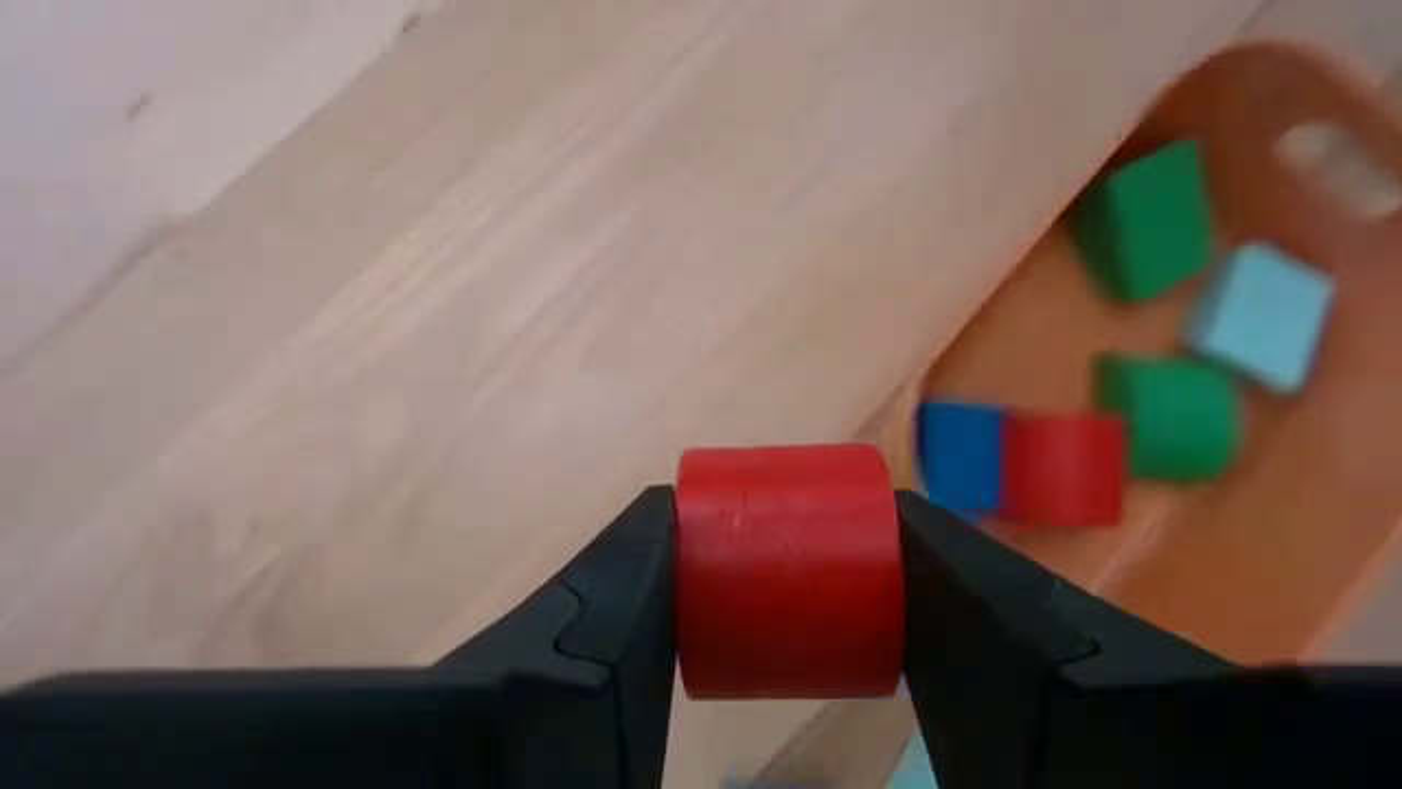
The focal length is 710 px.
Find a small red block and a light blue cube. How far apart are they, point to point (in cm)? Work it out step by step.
Small red block: at (1063, 448), depth ~ 19.1 cm
Light blue cube: at (1254, 327), depth ~ 20.9 cm
Difference in the image plane ~ 7.5 cm
Depth difference = 20.9 - 19.1 = 1.8 cm
Straight-line distance = sqrt(difference in the image plane**2 + depth difference**2) = sqrt(7.5**2 + 1.8**2) = 7.7 cm
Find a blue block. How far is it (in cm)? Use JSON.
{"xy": [960, 428], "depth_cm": 19.1}
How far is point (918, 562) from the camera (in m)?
0.08
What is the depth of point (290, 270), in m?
0.21
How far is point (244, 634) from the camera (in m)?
0.20
